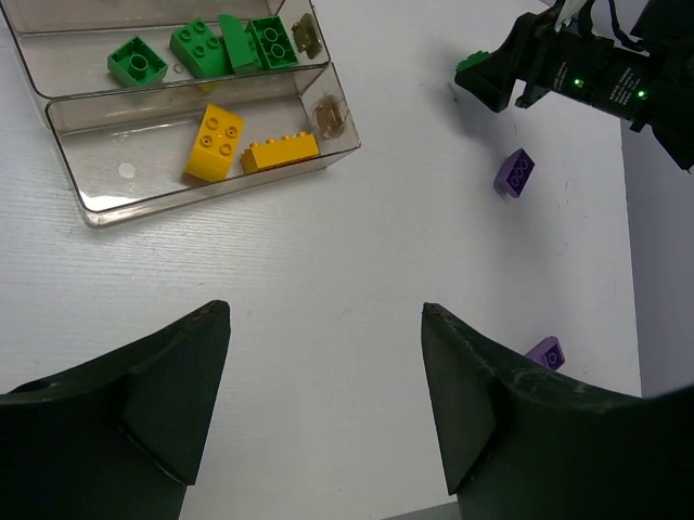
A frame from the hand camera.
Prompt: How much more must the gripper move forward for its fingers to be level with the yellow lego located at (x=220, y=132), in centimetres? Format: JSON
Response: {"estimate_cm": 22}

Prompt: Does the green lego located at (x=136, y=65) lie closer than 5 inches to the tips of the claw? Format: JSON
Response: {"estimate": false}

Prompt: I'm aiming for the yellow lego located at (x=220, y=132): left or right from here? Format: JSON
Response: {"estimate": "left"}

